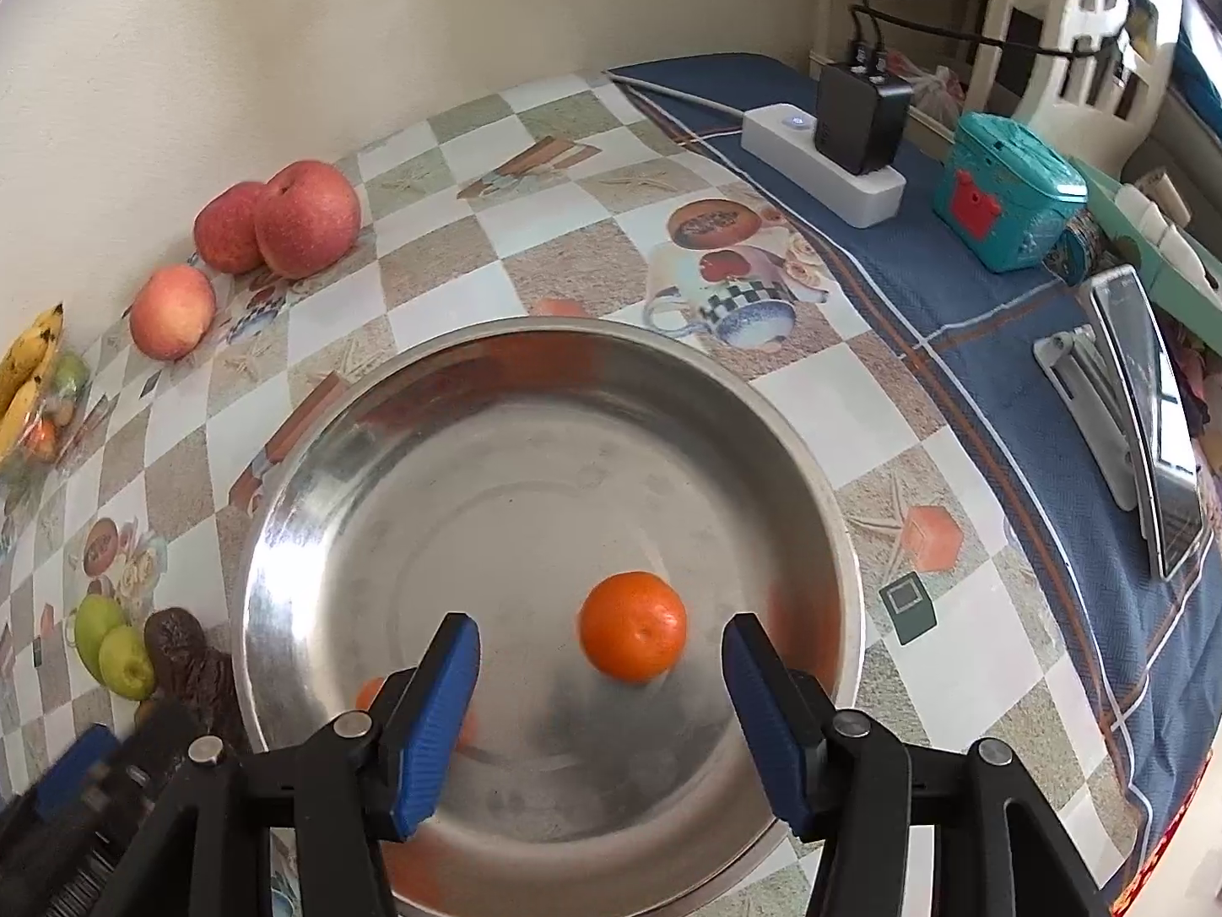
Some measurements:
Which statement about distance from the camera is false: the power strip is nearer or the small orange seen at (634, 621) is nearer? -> the power strip is nearer
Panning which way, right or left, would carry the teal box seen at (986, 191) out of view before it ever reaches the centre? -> left
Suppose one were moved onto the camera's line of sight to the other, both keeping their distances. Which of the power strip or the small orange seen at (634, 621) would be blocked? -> the power strip
